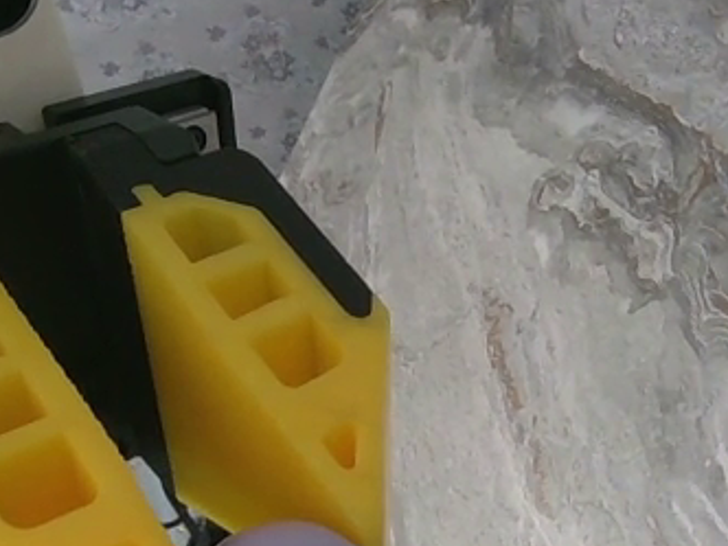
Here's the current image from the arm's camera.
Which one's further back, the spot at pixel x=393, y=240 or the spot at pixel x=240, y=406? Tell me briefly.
The farther one is the spot at pixel x=393, y=240.
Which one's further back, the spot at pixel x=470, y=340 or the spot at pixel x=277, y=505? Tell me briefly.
The farther one is the spot at pixel x=470, y=340.
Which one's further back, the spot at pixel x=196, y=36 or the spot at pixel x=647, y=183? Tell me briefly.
The farther one is the spot at pixel x=196, y=36.
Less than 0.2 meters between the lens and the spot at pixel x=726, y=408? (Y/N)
N
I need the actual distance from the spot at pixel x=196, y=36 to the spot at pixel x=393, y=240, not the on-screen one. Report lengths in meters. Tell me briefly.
About 0.279 meters, straight-line.
